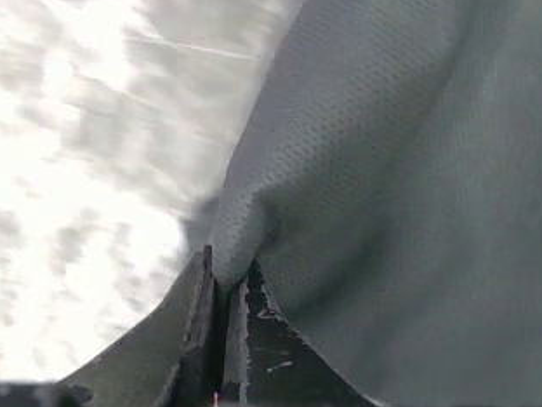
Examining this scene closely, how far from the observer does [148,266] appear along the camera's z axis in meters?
0.250

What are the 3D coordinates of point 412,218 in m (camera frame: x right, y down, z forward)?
(0.041, 0.004, 0.199)

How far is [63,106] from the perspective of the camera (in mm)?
261

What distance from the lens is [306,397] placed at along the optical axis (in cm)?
7.8

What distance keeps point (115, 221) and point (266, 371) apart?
0.178 metres

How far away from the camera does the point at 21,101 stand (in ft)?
0.873

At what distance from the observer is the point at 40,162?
0.862ft

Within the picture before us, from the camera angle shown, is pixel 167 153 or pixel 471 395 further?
pixel 167 153

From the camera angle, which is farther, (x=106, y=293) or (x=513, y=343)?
(x=106, y=293)

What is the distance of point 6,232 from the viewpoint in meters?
0.266

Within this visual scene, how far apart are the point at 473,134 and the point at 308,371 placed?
0.437 feet

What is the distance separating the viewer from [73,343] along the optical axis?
256 millimetres

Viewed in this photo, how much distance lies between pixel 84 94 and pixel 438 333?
15.6 cm

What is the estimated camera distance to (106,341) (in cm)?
25.3

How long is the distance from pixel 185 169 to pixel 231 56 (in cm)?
4.4

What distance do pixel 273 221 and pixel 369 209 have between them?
55 millimetres

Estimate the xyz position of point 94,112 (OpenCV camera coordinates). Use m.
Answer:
(-0.067, -0.035, 0.258)

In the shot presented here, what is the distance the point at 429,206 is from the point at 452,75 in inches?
1.50

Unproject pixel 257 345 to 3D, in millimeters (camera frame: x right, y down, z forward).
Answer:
(-2, 20, 95)

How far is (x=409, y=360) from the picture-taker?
0.207 meters
